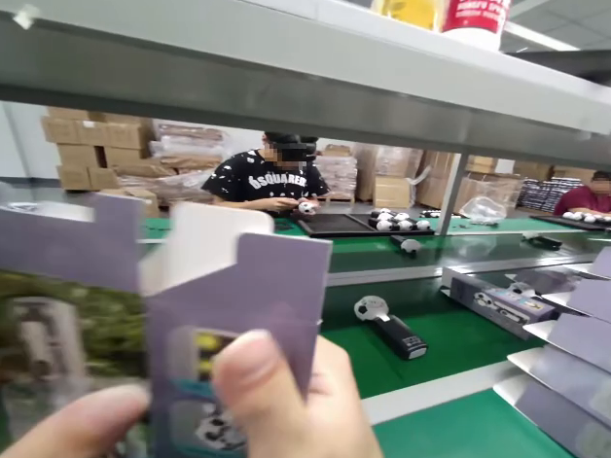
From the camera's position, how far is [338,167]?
5.732 m

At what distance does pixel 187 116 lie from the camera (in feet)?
3.800

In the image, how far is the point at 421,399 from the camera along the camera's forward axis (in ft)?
1.131

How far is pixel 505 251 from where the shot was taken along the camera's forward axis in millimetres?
1432

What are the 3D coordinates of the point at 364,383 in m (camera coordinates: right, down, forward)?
(0.080, 0.280, 0.393)

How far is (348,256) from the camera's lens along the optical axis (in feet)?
3.480

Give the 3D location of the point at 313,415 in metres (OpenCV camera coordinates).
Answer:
(0.003, 0.086, 0.103)

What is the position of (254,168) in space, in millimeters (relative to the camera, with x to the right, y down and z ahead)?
(-202, -344, 1415)

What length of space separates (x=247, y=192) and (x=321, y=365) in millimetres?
1375

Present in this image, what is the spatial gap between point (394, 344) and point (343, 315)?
14.0 centimetres

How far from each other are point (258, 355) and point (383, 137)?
1226mm

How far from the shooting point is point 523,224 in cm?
174.0

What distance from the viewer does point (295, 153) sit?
130.7cm

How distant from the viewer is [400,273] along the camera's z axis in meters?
0.765

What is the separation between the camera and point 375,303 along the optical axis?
550 millimetres
